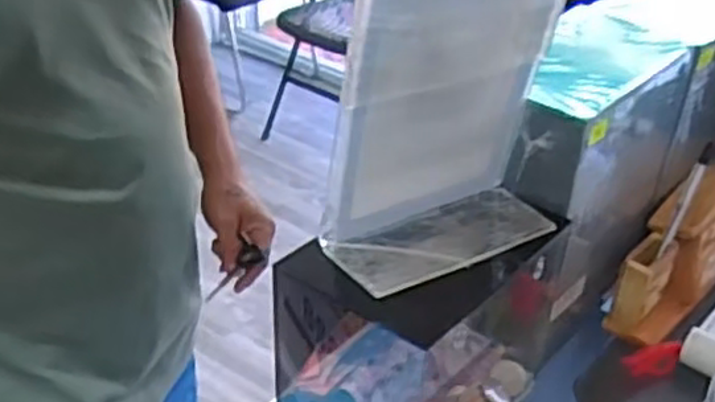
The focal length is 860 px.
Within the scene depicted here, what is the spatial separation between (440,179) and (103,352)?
1.638 feet

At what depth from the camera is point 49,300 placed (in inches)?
32.84

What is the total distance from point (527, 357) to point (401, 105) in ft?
0.729

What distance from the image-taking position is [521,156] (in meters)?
0.505

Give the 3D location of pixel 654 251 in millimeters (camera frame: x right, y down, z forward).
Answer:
(212, 36, 600)

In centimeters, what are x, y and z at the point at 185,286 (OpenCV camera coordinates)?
(-18.3, 9.4, 94.1)

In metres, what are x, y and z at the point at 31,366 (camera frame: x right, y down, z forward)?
(-0.306, 0.158, 0.825)

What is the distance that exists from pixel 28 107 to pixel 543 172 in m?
0.438

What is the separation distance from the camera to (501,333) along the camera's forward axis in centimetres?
56.9

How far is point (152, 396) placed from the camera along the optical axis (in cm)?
95.0

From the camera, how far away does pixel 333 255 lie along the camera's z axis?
1.514 ft

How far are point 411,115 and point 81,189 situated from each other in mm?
436

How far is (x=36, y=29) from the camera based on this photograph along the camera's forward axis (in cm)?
72.9

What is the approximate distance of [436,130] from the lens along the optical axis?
459mm

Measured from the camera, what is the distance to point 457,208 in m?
0.499

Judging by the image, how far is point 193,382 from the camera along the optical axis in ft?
3.616
